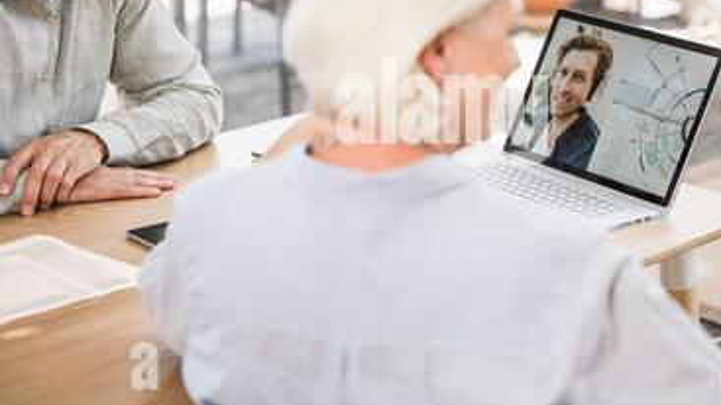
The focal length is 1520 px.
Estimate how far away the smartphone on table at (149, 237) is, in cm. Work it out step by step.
Opposite edges: (126, 235), (168, 226)
Actual span ≈ 5.6 cm
Span in pixels = √((168 − 126)² + (235 − 226)²) = 43 px
Distance = focal length × actual span / span in pixels = 1520 × 5.6 / 43 = 198.0 cm
